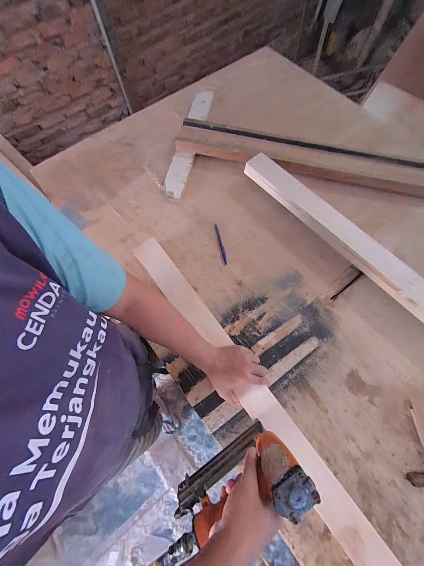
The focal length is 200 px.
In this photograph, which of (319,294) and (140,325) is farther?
(319,294)

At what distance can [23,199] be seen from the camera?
0.190m

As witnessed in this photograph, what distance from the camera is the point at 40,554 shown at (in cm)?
104.9

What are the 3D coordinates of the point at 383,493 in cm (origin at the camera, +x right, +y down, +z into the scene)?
(38.5, 47.3, 45.3)

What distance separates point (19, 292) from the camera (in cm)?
17.3

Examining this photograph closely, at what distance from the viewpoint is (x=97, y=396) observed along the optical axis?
0.262m

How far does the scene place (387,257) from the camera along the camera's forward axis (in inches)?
21.53

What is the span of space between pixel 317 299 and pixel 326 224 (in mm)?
220

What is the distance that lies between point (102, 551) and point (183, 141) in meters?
1.976

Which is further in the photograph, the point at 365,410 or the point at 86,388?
the point at 365,410

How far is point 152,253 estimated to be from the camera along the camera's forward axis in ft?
1.998

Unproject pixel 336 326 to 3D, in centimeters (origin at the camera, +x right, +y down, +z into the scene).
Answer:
(35.8, 12.3, 57.7)

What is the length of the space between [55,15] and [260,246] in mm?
1605

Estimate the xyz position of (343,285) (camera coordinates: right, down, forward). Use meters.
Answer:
(0.396, 0.007, 0.608)

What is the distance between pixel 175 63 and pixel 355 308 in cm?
198.3

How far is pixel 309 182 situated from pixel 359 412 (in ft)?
2.306

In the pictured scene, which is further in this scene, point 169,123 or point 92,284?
point 169,123

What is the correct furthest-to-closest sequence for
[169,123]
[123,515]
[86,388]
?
1. [123,515]
2. [169,123]
3. [86,388]

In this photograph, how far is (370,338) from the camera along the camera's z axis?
1.856ft

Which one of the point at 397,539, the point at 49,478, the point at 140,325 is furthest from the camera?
the point at 397,539

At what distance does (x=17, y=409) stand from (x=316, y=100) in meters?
1.188

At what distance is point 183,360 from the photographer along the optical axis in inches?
21.54

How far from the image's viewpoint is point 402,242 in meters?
0.649
